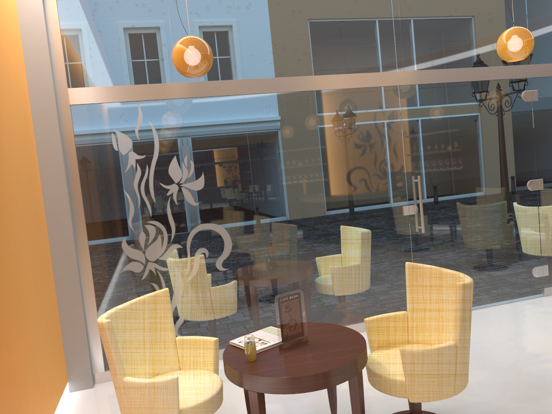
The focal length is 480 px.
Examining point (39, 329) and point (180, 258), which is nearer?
point (39, 329)

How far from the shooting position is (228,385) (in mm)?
4015

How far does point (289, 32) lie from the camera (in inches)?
182

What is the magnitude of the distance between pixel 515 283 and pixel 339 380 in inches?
147

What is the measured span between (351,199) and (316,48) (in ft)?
5.04

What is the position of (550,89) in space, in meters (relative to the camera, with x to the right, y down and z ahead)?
(3.11, -1.33, 5.41)

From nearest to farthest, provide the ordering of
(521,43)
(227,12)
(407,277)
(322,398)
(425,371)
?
1. (425,371)
2. (407,277)
3. (322,398)
4. (521,43)
5. (227,12)

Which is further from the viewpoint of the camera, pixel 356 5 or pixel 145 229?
pixel 356 5

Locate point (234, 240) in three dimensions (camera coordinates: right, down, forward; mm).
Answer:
(-401, 323, 4584)

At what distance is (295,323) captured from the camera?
2.92m

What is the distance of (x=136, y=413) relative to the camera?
8.78 ft

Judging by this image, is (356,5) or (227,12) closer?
(227,12)

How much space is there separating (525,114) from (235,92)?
3.27 metres

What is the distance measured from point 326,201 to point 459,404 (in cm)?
218

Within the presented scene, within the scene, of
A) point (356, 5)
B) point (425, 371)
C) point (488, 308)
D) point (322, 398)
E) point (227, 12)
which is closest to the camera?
point (425, 371)

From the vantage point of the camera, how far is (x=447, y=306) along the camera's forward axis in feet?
10.3

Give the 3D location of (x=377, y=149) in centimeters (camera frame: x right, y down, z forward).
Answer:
(104, -59, 491)

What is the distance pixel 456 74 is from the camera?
200 inches

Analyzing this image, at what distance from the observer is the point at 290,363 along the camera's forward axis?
266cm

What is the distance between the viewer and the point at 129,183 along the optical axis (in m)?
4.32

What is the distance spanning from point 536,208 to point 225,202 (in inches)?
140

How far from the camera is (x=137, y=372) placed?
3.11m

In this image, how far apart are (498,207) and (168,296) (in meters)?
3.85
